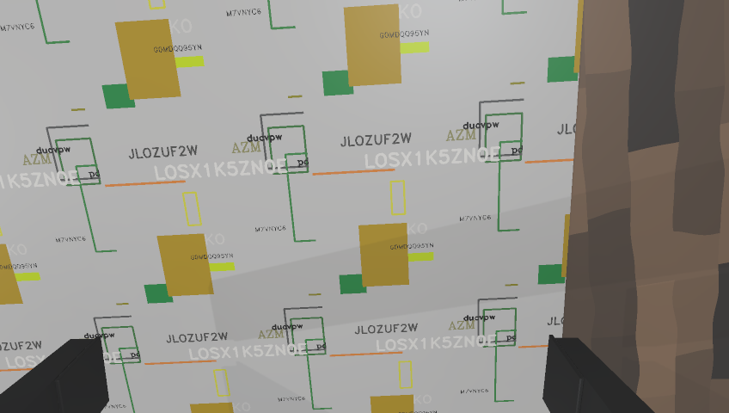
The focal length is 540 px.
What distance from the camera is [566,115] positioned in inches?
5.14

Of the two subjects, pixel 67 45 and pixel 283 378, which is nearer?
pixel 67 45

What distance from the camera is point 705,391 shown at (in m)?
0.156

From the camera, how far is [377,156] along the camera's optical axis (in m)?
0.134

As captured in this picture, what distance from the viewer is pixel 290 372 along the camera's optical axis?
0.508ft

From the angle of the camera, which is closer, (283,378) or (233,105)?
(233,105)

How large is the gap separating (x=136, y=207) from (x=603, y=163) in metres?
0.120

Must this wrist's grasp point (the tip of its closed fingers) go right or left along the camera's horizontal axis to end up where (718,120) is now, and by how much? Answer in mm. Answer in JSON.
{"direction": "right", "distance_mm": 96}

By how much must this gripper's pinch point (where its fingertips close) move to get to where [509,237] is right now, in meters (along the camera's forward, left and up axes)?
(0.008, -0.047, 0.032)

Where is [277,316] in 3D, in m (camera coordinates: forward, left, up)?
(0.149, 0.024, -0.031)

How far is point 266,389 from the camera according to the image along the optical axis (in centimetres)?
15.7

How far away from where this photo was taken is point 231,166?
136mm

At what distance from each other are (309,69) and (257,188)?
3.3 cm

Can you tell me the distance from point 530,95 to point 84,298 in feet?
0.426

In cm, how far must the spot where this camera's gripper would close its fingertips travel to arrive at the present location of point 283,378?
2.9

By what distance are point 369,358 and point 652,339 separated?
0.080 m

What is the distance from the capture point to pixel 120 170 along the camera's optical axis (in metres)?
0.136

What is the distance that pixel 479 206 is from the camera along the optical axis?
0.138 m

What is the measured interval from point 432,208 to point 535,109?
3.5 centimetres

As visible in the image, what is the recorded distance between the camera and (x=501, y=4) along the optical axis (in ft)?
0.403

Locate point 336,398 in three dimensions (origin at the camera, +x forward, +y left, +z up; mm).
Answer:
(158, 8, -57)

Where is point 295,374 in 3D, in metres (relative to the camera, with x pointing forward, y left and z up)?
(0.155, 0.020, -0.049)

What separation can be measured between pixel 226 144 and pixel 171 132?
1.4cm
